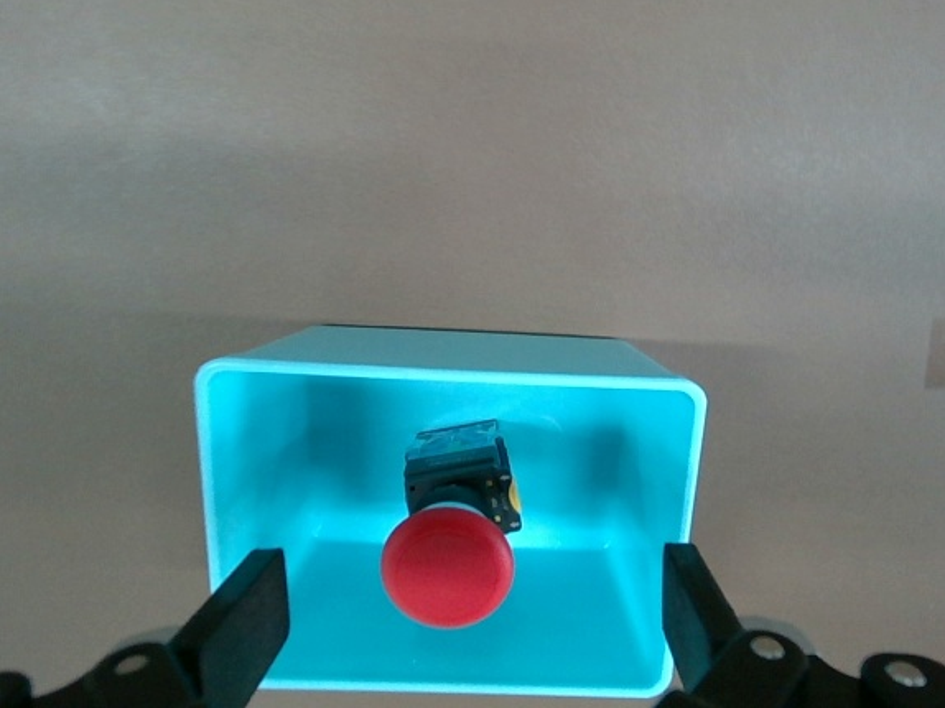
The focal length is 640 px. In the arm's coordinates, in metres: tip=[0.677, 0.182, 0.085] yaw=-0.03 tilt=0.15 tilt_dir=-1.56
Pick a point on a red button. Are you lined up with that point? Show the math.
Red button: at (446, 568)
Where the gripper would land: (482, 520)
Error right in the picture ~ -0.010 m
Error up in the picture ~ -0.012 m
Picture right, in the arm's axes = (cos(yaw), sin(yaw)) = (cos(-0.03), sin(-0.03)) = (1.000, -0.030)
Picture up, in the arm's axes = (-sin(yaw), cos(yaw)) = (0.030, 1.000)
Move = error right * picture right + error up * picture up = -0.010 * (1.000, -0.030) + (-0.012) * (0.030, 1.000) = (-0.010, -0.012) m
New position = tip + move = (0.677, 0.182) + (-0.010, -0.012) = (0.667, 0.170) m
Length of the move = sqrt((-0.010)**2 + (-0.012)**2) = 0.016 m
Lined up (within 0.02 m)? 0.016 < 0.02, so yes
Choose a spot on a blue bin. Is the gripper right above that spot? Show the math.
Blue bin: at (448, 354)
Where the gripper would land: (482, 520)
Error right in the picture ~ -0.010 m
Error up in the picture ~ 0.042 m
Picture right, in the arm's axes = (cos(yaw), sin(yaw)) = (cos(-0.03), sin(-0.03)) = (1.000, -0.030)
Picture up, in the arm's axes = (-sin(yaw), cos(yaw)) = (0.030, 1.000)
Move = error right * picture right + error up * picture up = -0.010 * (1.000, -0.030) + 0.042 * (0.030, 1.000) = (-0.009, 0.042) m
New position = tip + move = (0.677, 0.182) + (-0.009, 0.042) = (0.668, 0.224) m
Length of the move = sqrt((-0.009)**2 + 0.042**2) = 0.043 m
Lined up (within 0.02 m)? 0.043 >= 0.02, so no
